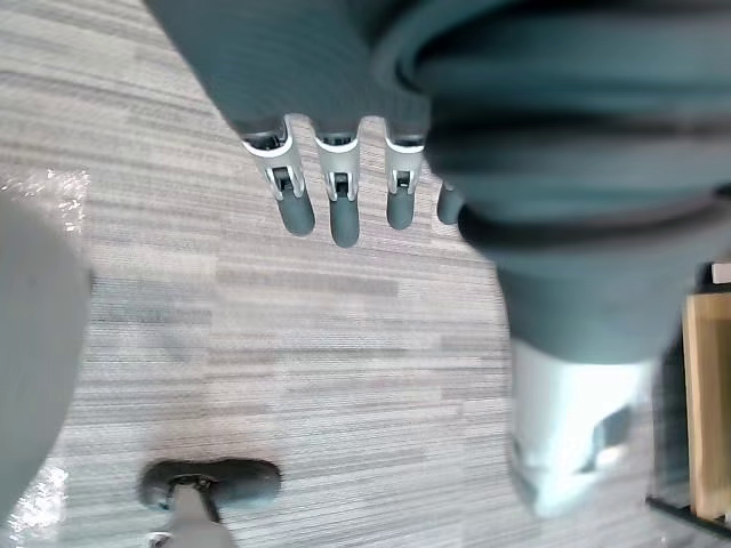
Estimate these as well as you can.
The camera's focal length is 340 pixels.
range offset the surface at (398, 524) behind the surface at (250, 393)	0.080 m
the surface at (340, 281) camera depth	0.585 m
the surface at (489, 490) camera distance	0.668 m
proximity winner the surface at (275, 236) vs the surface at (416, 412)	the surface at (275, 236)
